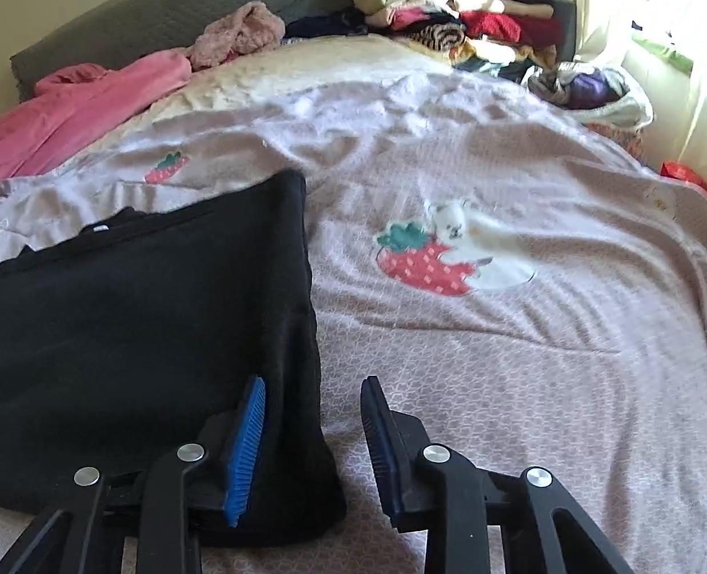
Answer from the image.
The range from the camera to the spot at pixel (203, 333) is 150 mm.
The distance between the lens and the spot at pixel (467, 486) is 64 mm.
Measured from the camera, the spot at pixel (49, 486) is 90 mm away.
The z-distance from the camera to the spot at pixel (439, 15) is 1104 mm.
